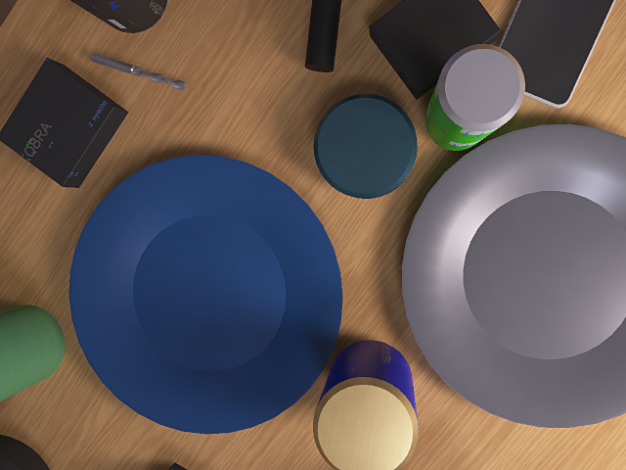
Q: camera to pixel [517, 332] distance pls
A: 452 millimeters
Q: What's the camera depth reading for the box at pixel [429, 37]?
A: 426 millimeters
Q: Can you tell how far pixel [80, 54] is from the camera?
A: 499 millimeters
